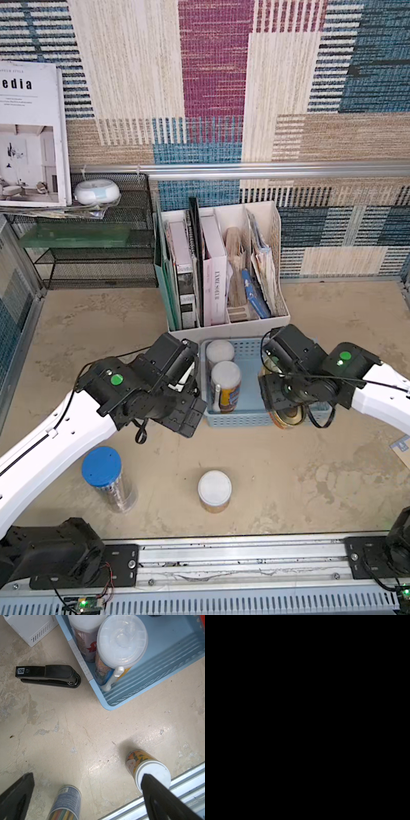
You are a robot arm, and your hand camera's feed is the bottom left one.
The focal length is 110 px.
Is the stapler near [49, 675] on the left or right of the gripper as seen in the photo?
left

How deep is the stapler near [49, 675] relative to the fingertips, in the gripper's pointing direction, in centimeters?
18.7 cm

